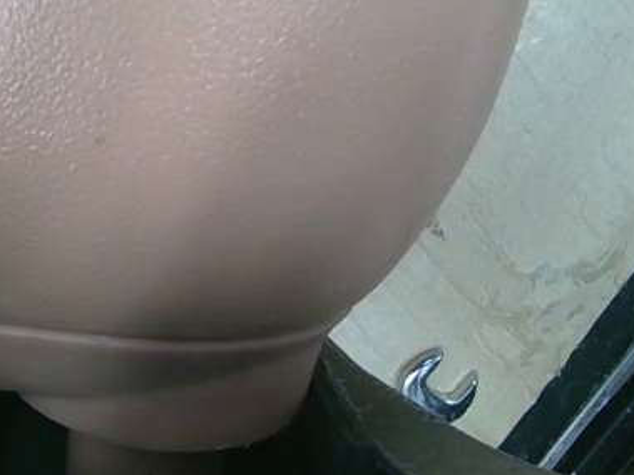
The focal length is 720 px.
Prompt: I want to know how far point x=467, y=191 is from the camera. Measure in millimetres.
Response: Approximately 320 millimetres.

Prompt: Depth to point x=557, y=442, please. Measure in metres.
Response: The camera is 0.363 metres from point x=557, y=442.

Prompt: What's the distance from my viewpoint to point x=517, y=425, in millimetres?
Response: The depth is 360 millimetres.

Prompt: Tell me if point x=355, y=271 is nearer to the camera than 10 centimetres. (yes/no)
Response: yes

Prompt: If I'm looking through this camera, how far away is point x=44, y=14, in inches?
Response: 2.4 inches or so.

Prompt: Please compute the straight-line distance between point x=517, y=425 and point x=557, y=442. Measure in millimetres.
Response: roughly 21 millimetres

